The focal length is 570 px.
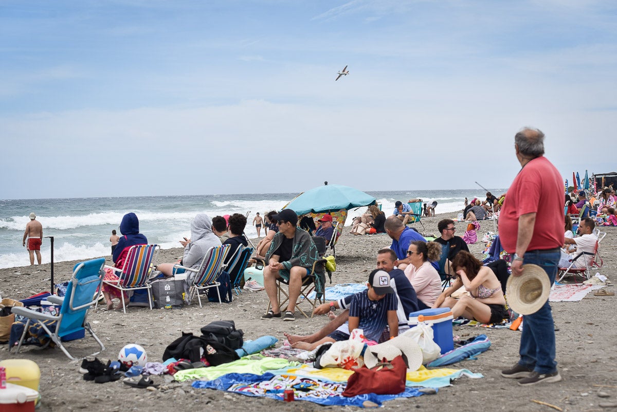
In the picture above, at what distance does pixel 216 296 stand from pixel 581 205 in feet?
50.3

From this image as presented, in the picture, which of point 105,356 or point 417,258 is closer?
point 105,356

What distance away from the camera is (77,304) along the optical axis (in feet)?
16.2

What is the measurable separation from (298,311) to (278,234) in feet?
3.45

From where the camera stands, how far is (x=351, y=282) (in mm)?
9594

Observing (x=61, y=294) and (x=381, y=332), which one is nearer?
(x=381, y=332)

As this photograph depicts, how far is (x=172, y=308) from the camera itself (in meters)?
7.49

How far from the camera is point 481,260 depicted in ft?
36.6

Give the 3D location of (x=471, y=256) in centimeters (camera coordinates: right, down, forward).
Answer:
(169, 52, 591)

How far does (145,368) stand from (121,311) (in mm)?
3050

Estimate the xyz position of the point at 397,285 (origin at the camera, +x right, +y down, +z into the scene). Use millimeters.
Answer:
(769, 687, 4918)

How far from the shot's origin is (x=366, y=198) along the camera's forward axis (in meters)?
11.8

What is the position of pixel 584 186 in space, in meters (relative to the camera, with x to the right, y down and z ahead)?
(15.24, -1.05, 31.50)

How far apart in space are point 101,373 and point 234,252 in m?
4.19

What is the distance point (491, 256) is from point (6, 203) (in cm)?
6571

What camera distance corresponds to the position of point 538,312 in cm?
377

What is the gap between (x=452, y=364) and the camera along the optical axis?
4484 millimetres

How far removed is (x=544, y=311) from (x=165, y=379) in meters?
2.73

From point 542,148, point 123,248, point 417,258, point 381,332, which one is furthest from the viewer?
point 123,248

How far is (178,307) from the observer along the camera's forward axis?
299 inches

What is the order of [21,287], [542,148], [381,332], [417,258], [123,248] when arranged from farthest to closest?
1. [21,287]
2. [123,248]
3. [417,258]
4. [381,332]
5. [542,148]

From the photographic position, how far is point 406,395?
3730 mm

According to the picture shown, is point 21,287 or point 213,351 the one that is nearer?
point 213,351
